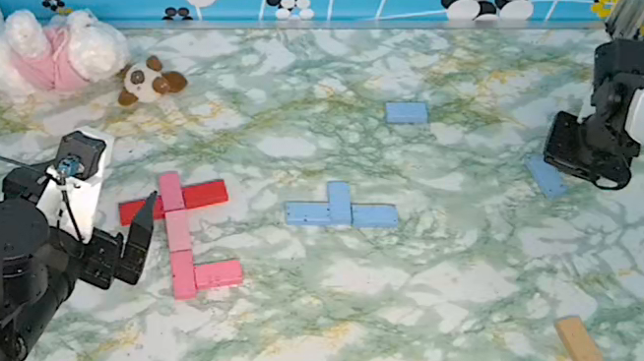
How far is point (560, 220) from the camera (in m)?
0.997
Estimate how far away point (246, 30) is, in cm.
122.4
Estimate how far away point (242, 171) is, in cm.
104.3
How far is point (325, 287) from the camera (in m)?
0.935
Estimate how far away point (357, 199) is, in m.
1.016
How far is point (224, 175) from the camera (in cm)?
104.1
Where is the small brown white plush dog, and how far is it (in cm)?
(151, 79), 111.1 cm
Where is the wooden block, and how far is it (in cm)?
(577, 337), 88.3 cm
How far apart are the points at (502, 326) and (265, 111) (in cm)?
44.2
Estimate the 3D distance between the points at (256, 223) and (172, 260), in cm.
12.7
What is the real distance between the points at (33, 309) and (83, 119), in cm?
57.0
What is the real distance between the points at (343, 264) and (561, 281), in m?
0.283
